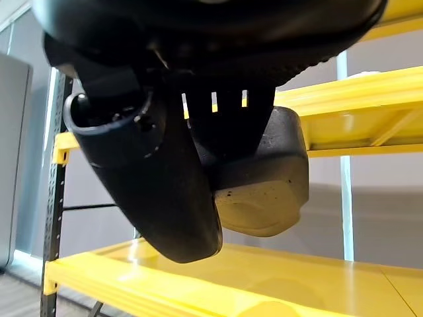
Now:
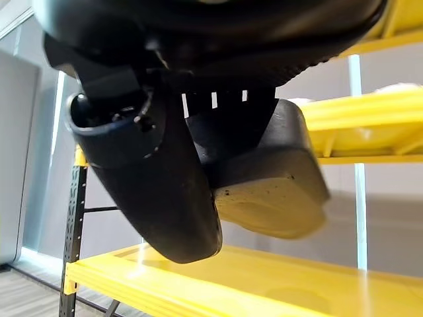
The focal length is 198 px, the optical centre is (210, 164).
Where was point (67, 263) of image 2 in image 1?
[46, 262]
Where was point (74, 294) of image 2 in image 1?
[54, 294]
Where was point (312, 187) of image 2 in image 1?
on the gripper
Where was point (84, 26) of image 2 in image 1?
on the gripper
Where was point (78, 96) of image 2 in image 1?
on the gripper
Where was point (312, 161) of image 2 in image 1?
on the gripper
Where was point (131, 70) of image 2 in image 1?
on the gripper
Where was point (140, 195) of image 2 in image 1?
on the gripper
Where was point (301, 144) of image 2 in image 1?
on the gripper
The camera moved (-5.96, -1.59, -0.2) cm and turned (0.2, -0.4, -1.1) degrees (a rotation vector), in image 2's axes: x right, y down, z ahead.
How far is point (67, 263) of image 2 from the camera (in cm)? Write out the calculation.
Same point in image 1: (46, 262)
Lens distortion: small
Without the rotation = (46, 262) rotated by (-0.2, 0.4, 1.1) degrees = (46, 259)
Parallax in x = 46 − 67 = -21 px
Pixels from centre = 46 − 210 = -164 px
Depth = (focal length × move right − pixels from centre × move ahead) ÷ parallax = (198 × (-5.96) − (-164) × (-0.2)) ÷ (-21) = (-1180.08 − 32.8) ÷ (-21) = -1212.88 ÷ (-21) = 57.8 cm
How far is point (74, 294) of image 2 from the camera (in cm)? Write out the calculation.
Same point in image 1: (54, 294)
Lens distortion: small
Without the rotation = (54, 294) rotated by (-0.2, 0.4, 1.1) degrees = (53, 291)
Parallax in x = 53 − 74 = -21 px
Pixels from centre = 53 − 210 = -157 px
Depth = (focal length × move right − pixels from centre × move ahead) ÷ parallax = (198 × (-5.96) − (-157) × (-0.2)) ÷ (-21) = (-1180.08 − 31.4) ÷ (-21) = -1211.48 ÷ (-21) = 57.7 cm
